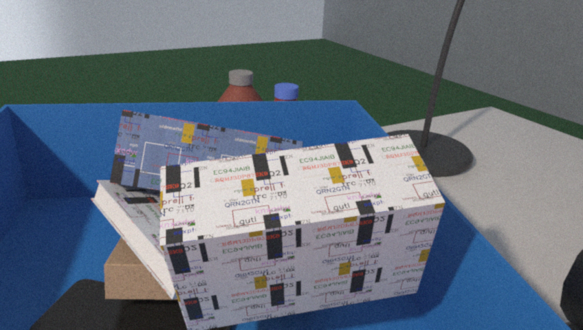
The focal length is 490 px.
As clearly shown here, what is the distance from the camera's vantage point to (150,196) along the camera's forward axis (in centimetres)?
42.6

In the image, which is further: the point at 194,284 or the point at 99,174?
the point at 99,174

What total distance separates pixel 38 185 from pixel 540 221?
603 millimetres

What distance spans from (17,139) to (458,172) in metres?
0.567

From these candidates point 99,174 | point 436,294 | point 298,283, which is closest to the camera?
point 298,283

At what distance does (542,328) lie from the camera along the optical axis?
0.276 meters

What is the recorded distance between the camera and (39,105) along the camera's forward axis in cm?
53.9

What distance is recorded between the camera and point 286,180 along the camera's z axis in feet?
0.948

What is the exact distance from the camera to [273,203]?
0.276 metres

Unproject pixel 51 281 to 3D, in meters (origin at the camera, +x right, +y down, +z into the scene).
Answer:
(-0.221, 0.108, 0.452)

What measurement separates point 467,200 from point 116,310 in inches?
17.51

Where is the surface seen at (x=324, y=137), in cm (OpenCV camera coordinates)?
(4.1, -3.5, 61.6)

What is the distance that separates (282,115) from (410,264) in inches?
12.49

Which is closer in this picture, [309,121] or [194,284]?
[194,284]

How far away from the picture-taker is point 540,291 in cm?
47.4

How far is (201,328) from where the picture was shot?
12.70 inches

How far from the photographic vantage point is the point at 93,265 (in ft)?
1.563
